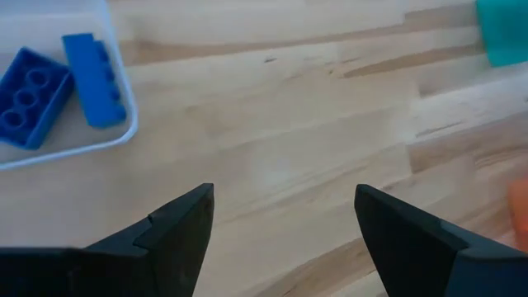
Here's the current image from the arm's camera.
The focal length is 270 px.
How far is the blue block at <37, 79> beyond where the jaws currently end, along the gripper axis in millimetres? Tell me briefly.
Approximately 95 millimetres.
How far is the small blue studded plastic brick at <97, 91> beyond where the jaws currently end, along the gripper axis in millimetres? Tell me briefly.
Approximately 92 millimetres.
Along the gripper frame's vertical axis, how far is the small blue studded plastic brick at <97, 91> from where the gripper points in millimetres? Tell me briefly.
Moving 31 millimetres up aligns it.
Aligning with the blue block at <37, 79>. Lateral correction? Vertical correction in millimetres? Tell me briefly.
Move 171 millimetres left and 39 millimetres up to align with the blue block at <37, 79>.
